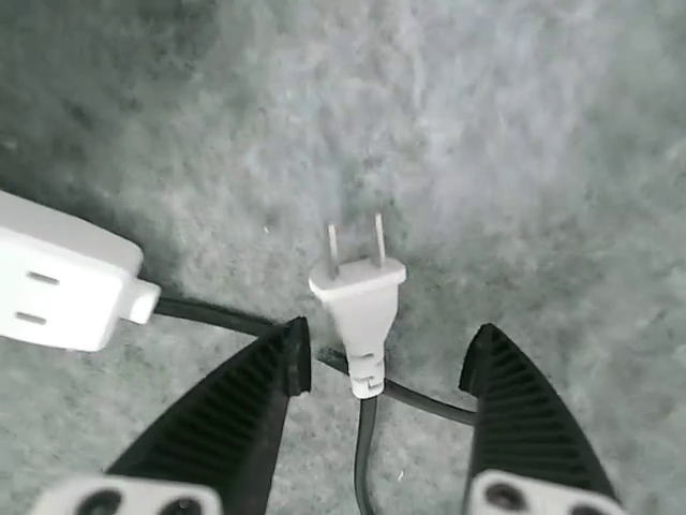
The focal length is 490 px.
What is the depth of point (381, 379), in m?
0.148
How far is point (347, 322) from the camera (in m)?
0.140
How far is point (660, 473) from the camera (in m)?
0.173
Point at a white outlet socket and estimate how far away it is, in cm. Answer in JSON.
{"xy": [59, 288], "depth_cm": 12.1}
